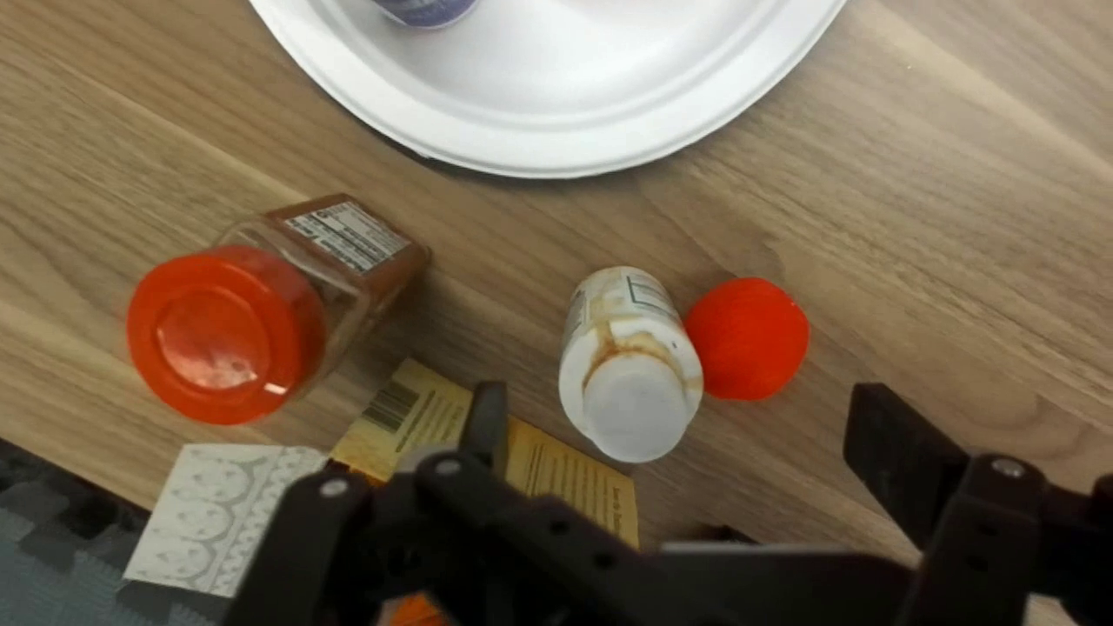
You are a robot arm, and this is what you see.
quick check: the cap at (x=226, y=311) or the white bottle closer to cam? cap
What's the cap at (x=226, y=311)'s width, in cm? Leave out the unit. 4.6
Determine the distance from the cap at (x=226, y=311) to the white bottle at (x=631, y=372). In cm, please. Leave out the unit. 10.1
